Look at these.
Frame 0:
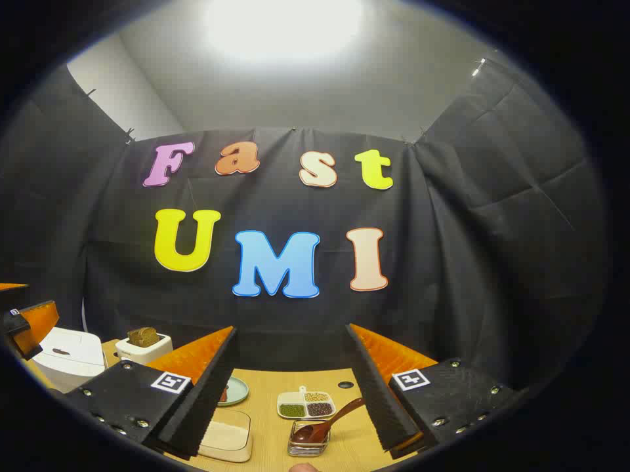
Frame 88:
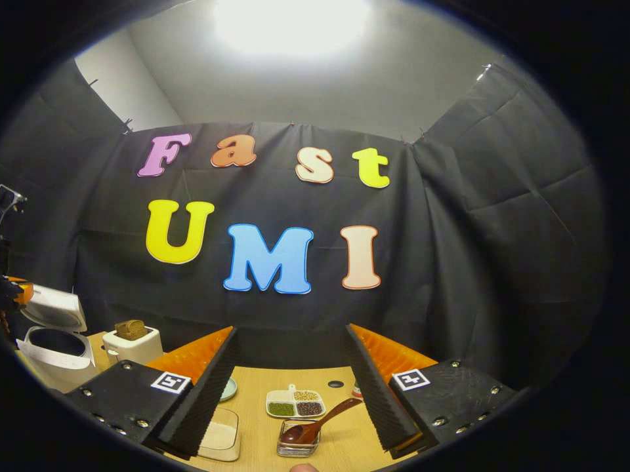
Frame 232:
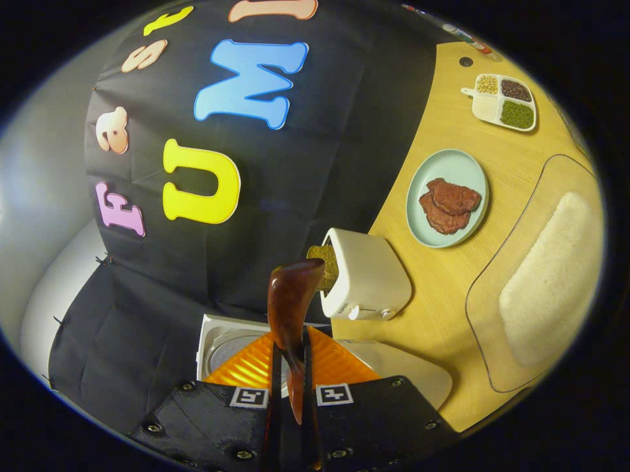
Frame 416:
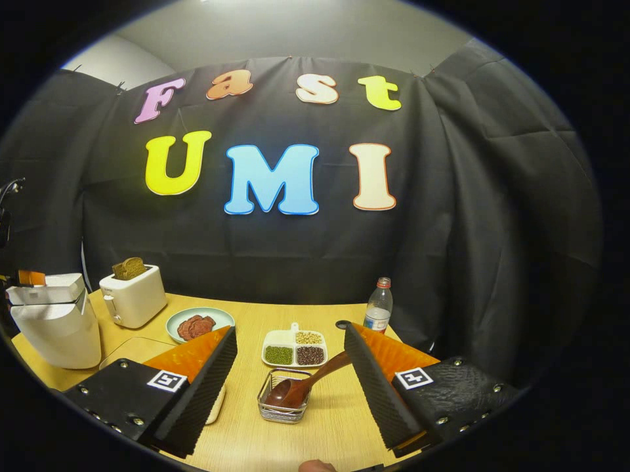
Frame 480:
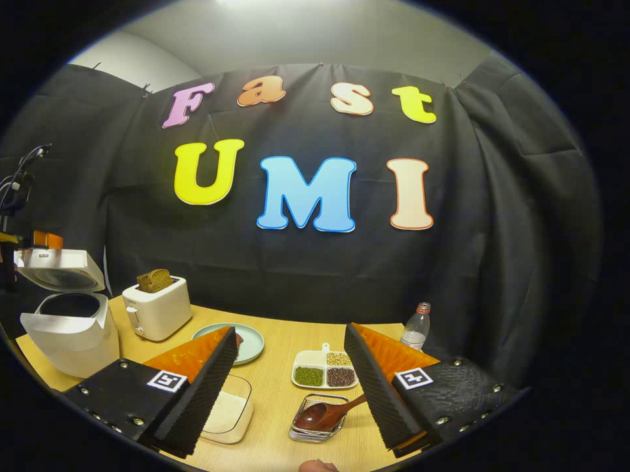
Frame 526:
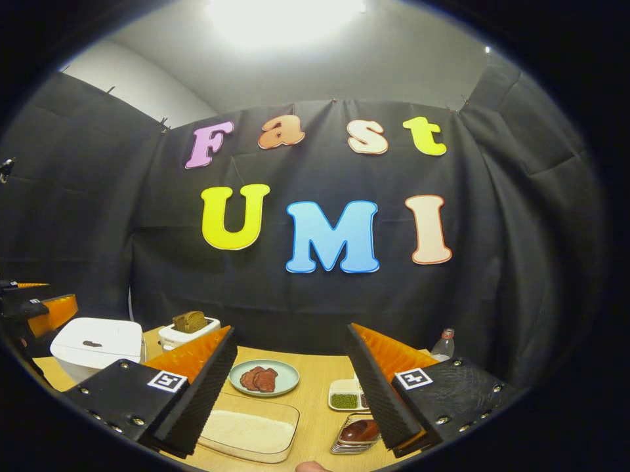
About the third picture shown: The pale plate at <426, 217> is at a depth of 380 mm.
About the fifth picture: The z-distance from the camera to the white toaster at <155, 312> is 390 mm.
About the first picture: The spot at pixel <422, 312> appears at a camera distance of 746 mm.
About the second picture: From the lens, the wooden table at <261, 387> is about 479 mm away.
